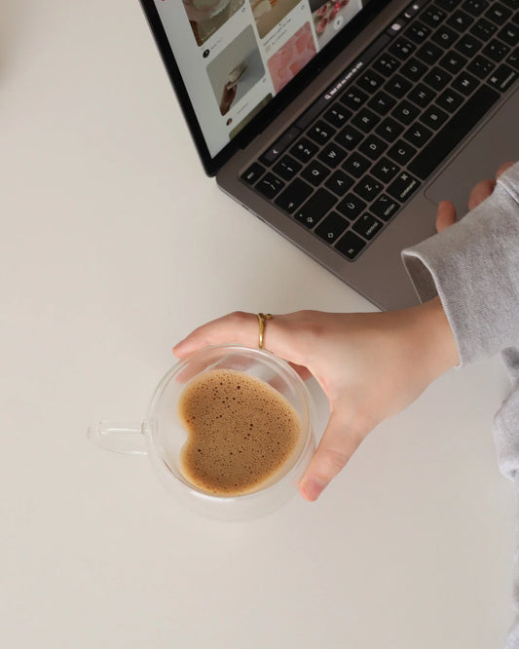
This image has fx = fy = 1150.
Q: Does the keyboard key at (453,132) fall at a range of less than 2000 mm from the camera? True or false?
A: True
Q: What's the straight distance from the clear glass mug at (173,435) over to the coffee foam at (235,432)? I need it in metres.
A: 0.038 m
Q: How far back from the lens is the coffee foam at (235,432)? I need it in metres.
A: 0.689 m
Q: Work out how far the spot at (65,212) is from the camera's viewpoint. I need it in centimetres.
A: 80.6 cm
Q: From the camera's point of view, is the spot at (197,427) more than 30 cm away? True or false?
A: True
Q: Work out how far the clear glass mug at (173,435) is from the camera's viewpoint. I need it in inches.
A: 27.4 in
